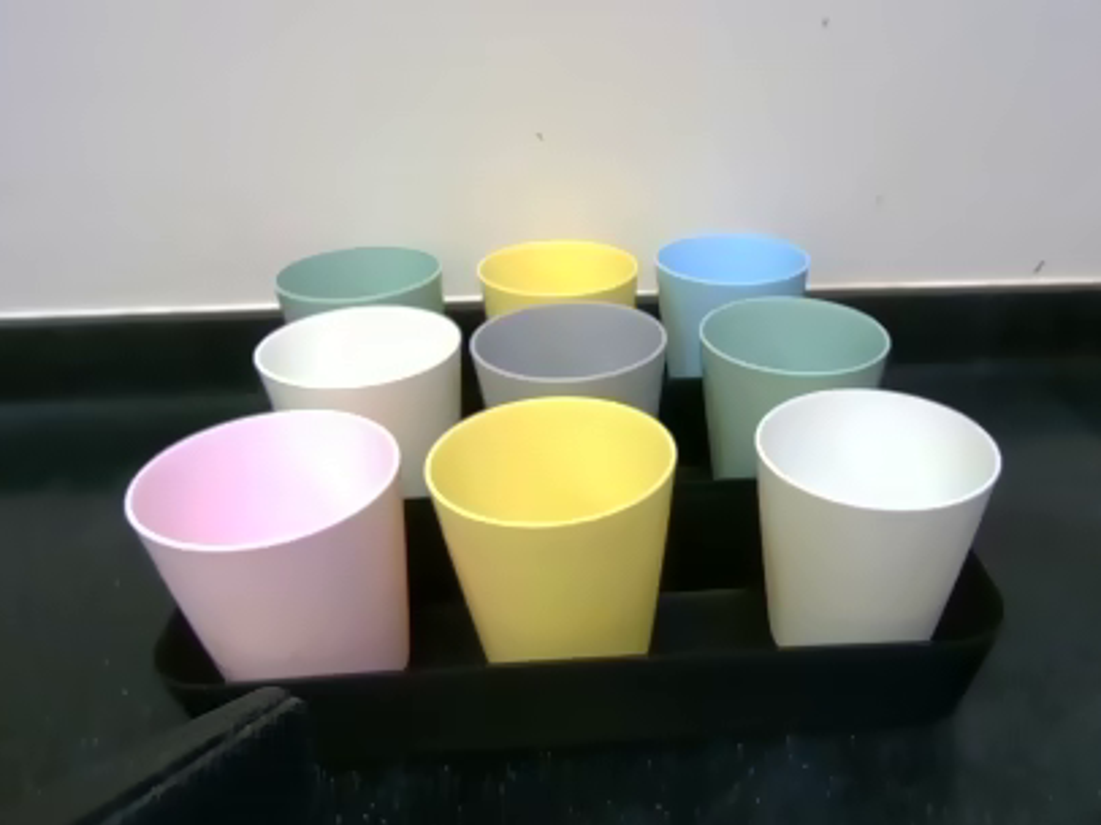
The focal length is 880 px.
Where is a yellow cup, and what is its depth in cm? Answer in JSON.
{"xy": [549, 470], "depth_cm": 29.9}
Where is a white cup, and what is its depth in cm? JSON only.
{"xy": [879, 465], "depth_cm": 29.6}
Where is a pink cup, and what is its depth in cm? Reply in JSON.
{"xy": [264, 503], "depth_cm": 28.1}
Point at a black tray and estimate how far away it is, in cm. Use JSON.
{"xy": [717, 682], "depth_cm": 27.7}
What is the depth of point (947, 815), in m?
0.264
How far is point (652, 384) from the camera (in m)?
0.338
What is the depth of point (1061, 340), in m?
0.505
